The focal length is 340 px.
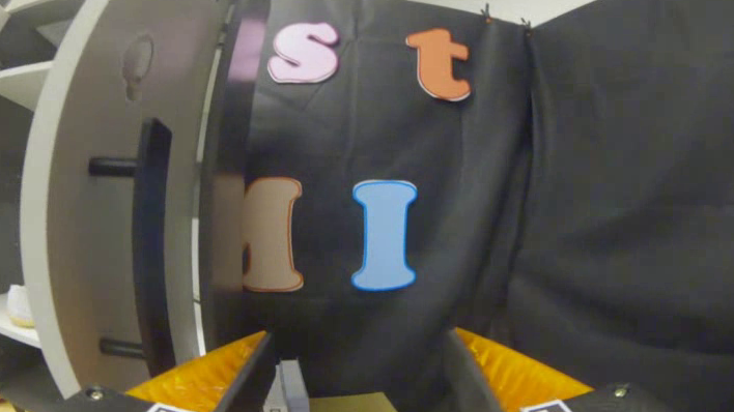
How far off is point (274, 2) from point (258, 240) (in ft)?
2.648

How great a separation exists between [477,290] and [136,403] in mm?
977

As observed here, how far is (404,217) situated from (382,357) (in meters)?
0.460

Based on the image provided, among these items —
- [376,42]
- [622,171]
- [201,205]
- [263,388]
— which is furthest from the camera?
[376,42]

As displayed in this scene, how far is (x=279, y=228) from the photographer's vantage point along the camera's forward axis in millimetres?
792

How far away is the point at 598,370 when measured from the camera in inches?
24.00

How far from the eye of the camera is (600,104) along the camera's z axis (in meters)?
0.700

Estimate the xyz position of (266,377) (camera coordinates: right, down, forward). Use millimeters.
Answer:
(-44, 87, 126)

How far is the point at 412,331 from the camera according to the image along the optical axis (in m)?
0.872

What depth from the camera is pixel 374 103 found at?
0.854 metres

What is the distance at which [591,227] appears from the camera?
0.724 meters

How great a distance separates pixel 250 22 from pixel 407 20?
66.1cm

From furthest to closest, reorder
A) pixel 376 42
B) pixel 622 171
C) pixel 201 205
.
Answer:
pixel 376 42 > pixel 622 171 > pixel 201 205

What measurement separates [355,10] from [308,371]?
3.959 feet

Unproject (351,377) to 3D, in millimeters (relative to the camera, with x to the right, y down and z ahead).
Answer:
(-40, 562, 842)

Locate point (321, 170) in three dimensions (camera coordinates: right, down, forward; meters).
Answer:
(-0.113, -0.102, 0.825)

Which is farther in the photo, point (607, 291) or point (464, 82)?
point (464, 82)

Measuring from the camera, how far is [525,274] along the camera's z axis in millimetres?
904

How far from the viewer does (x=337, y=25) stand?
84.3 centimetres

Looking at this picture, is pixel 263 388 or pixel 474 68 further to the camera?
pixel 474 68

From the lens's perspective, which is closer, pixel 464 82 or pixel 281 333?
pixel 281 333

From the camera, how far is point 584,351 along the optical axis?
670mm

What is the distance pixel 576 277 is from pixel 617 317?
0.581 feet
